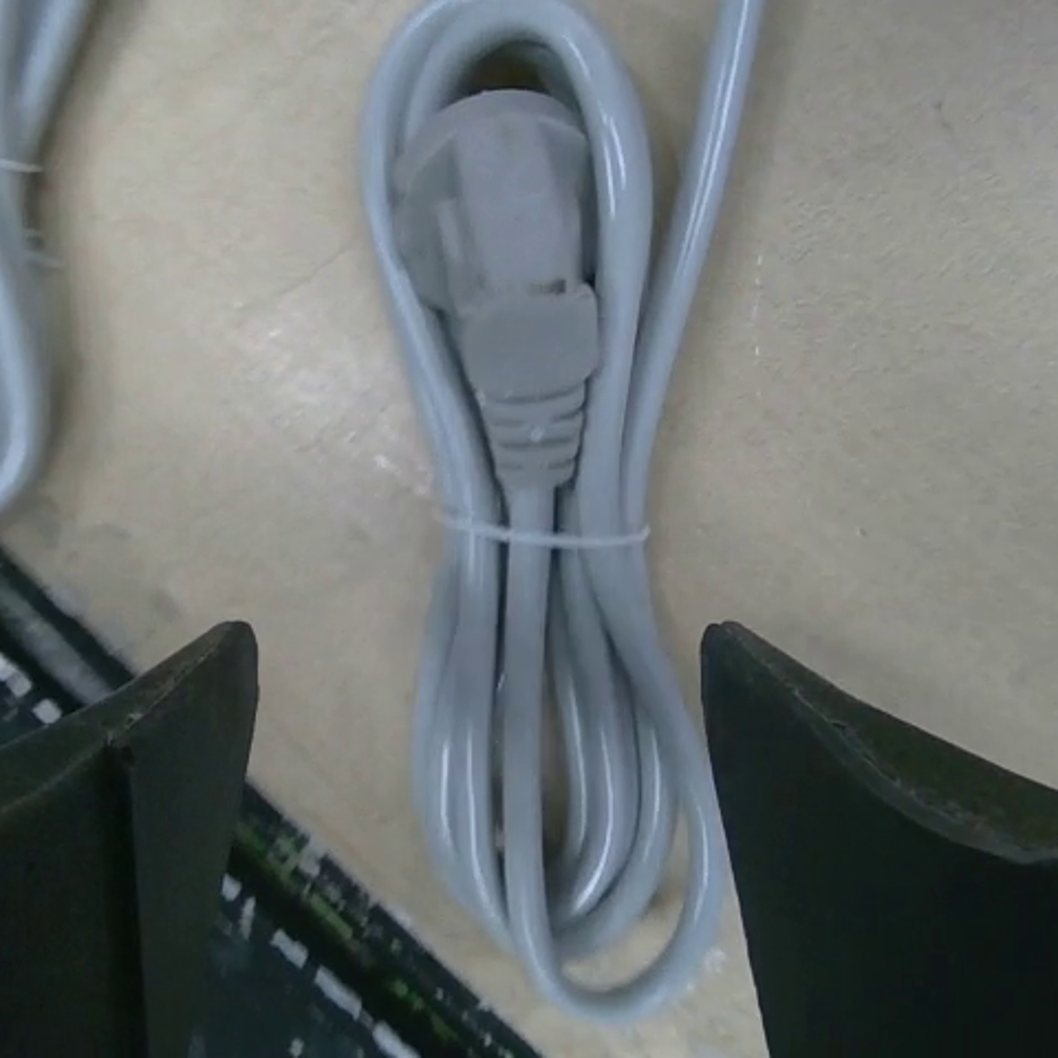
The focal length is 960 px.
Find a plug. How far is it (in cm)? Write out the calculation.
Pixel: (494, 177)
Edge pixels: (487, 93), (506, 485)
Size in pixels = √((506 - 487)² + (485 - 93)²) = 392 px
Physical size ≈ 5.8 cm
Depth = focal length × physical size / size in pixels = 960 × 5.8 / 392 = 14.2 cm
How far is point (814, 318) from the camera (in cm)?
16.0
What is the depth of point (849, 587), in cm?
16.8
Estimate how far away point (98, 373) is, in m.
0.201
